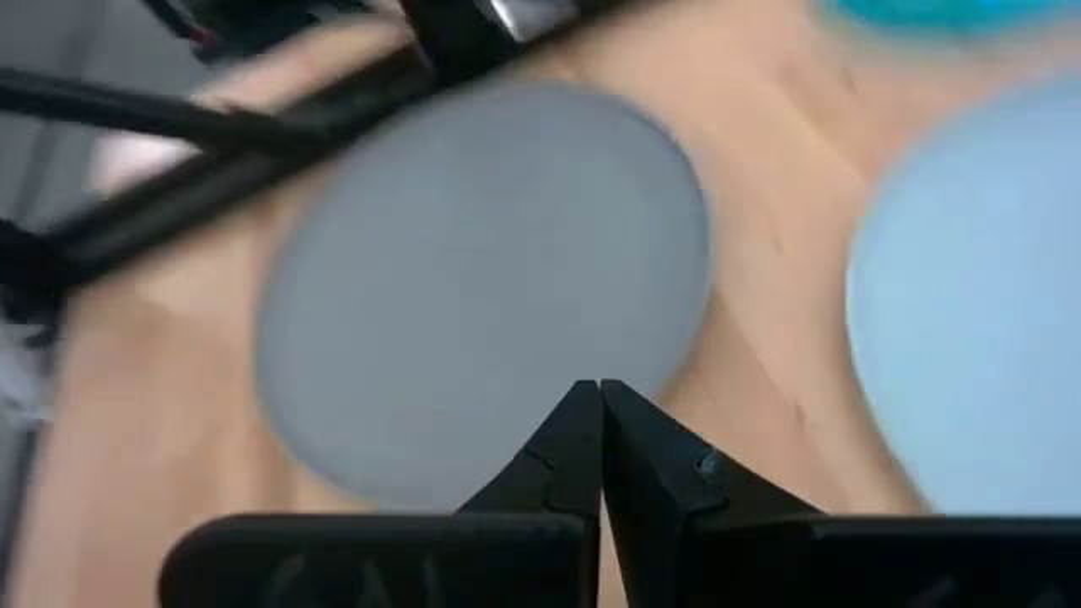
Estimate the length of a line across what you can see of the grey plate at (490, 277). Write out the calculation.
Real span ≈ 26.9 cm
Opposite edges: (263, 406), (689, 167)
Span in pixels = √((689 − 263)² + (406 − 167)²) = 488 px
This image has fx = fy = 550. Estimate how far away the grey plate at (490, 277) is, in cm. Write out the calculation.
Distance from the camera = focal length × real span ÷ span in pixels = 550 × 26.9 ÷ 488 = 30.3 cm
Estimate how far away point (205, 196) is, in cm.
39.1
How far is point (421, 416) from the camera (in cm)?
27.4
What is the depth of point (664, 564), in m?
0.07
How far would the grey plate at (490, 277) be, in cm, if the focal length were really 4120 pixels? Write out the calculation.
Distance from the camera = focal length × real span ÷ span in pixels = 4120 × 26.9 ÷ 488 = 227.1 cm
